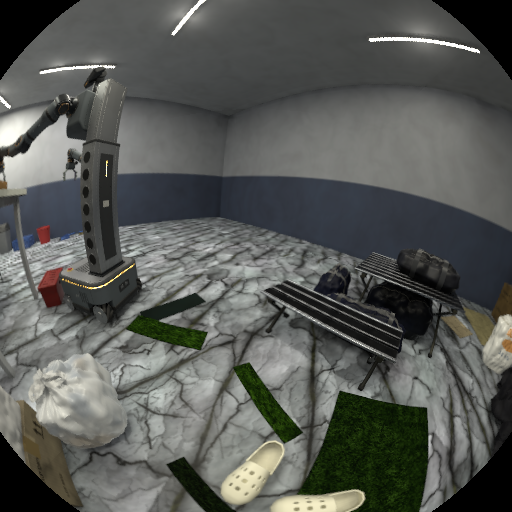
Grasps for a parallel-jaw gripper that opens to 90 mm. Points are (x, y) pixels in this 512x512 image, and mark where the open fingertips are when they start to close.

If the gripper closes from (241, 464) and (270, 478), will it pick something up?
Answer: Yes

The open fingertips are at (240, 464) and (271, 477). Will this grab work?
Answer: Yes

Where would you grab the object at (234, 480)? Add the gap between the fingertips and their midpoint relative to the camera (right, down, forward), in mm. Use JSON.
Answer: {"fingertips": [[240, 464], [270, 478]], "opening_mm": 90, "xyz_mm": [-3, 556, 245]}

